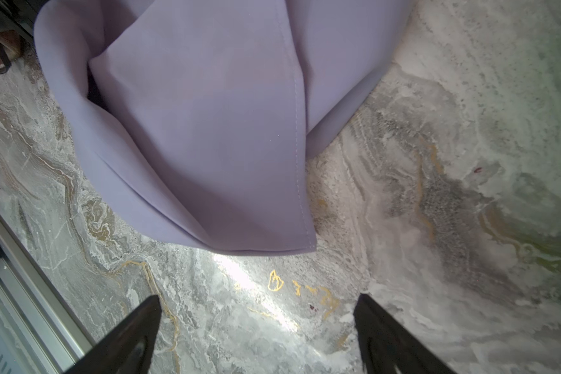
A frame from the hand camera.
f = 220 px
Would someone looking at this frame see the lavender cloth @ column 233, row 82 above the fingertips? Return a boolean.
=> True
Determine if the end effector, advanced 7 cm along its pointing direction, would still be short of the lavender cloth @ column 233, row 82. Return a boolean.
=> True
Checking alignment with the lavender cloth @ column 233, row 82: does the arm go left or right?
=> Left
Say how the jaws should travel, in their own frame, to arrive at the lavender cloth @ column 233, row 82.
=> 1.6 cm left, 8.0 cm up, 10.3 cm forward
